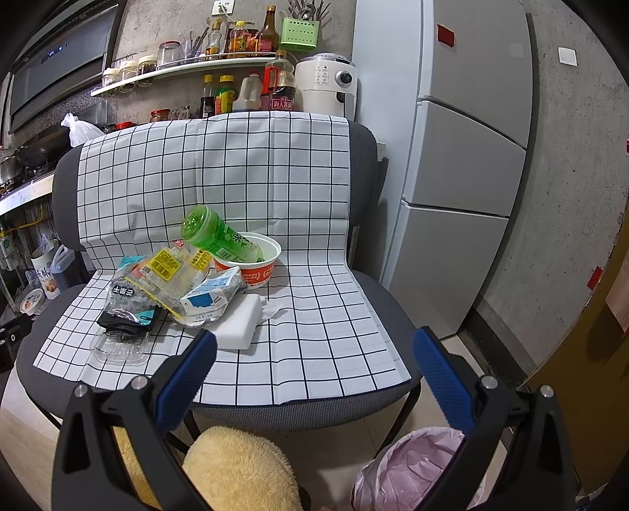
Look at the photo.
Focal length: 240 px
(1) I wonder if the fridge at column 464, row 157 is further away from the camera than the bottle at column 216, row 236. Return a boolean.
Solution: True
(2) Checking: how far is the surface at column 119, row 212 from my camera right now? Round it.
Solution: Approximately 0.41 m.
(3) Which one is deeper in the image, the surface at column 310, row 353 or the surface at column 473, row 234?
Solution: The surface at column 473, row 234.
